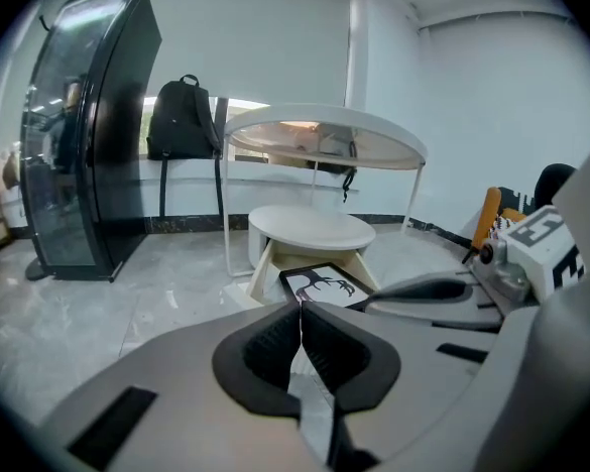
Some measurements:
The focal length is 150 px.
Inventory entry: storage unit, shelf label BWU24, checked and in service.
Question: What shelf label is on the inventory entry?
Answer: BWU24

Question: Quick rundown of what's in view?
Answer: A glass-fronted black cabinet, a backpack, a round white table with an open drawer, a framed picture, and gripper jaws.

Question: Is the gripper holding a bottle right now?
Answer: No, no bottle in it.

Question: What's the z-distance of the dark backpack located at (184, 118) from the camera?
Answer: 540 mm from the camera.

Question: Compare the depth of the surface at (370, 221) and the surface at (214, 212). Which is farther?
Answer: Probably the surface at (370, 221).

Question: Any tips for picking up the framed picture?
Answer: Grip it by the frame edge, gently.

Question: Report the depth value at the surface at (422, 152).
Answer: 226 mm from the camera.

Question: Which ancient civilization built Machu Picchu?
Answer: The Inca

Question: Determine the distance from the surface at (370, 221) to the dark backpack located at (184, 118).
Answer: 1565 mm or so.

